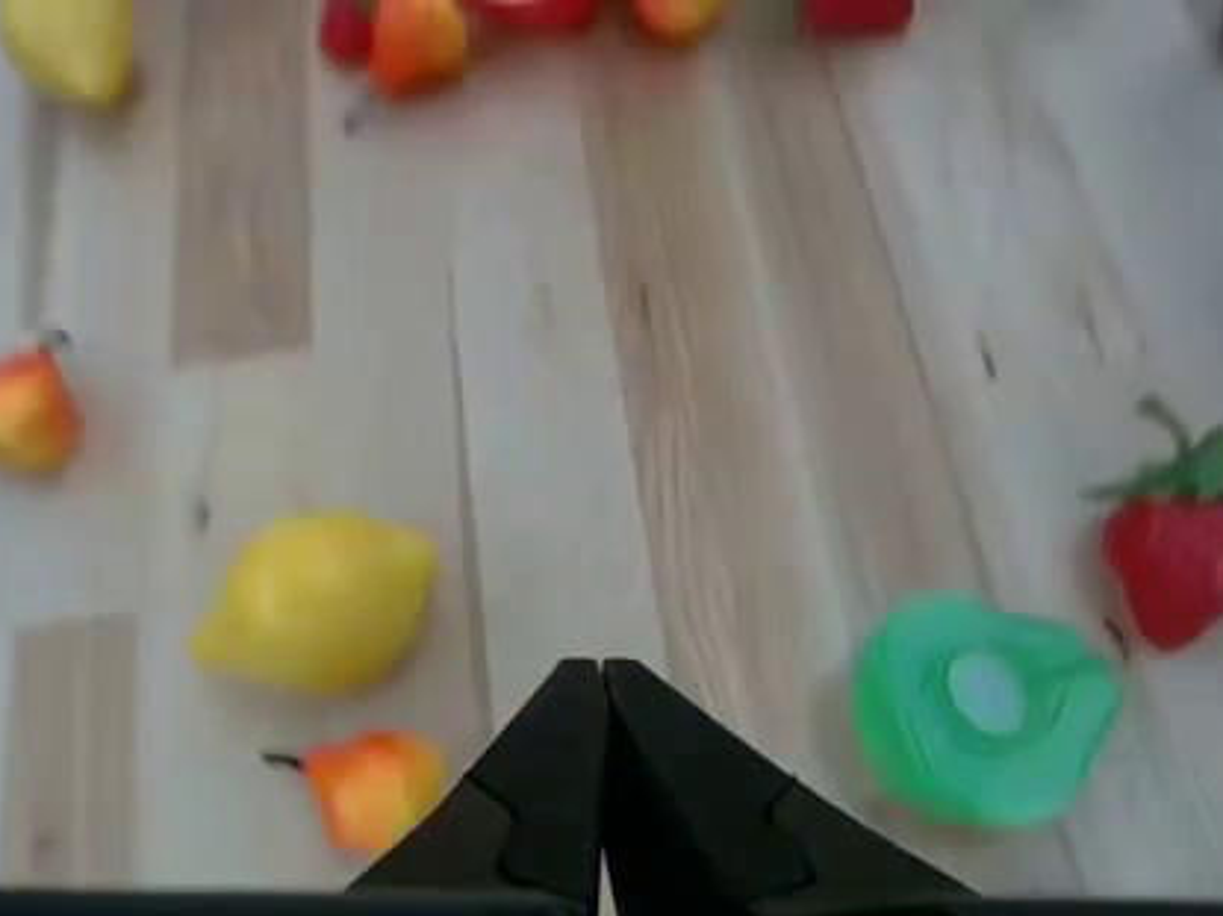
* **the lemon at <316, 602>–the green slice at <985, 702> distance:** 6 inches
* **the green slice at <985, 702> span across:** 2 inches
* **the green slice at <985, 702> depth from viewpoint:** 8 inches
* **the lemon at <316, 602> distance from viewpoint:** 9 inches
